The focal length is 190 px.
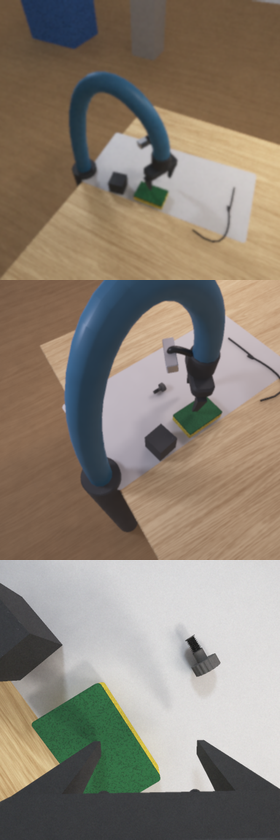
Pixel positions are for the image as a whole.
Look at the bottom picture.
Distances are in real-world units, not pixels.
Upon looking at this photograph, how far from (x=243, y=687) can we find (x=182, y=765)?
3.92 inches

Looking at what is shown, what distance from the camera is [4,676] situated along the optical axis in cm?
15.6

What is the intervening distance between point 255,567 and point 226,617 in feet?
0.17

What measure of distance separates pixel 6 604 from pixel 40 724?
0.293ft

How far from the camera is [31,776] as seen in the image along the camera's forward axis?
0.20 m

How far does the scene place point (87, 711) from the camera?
161 millimetres

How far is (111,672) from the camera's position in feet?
0.59

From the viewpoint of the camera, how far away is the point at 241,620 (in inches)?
6.77

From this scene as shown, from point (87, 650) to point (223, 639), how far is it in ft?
0.42

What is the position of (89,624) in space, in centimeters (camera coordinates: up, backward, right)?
(6.8, -17.5, -4.5)

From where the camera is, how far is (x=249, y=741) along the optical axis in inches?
7.43

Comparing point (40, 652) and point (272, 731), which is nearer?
point (40, 652)

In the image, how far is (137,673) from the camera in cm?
18.0

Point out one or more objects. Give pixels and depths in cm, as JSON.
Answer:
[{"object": "cube", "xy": [2, 631], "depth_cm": 12.7}, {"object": "bolt", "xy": [202, 658], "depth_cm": 16.1}, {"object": "sponge", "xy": [114, 734], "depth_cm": 16.4}]

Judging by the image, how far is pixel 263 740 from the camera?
0.618 feet

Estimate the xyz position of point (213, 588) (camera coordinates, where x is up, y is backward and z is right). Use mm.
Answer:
(102, -169, 67)

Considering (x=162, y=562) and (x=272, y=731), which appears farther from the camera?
(x=272, y=731)
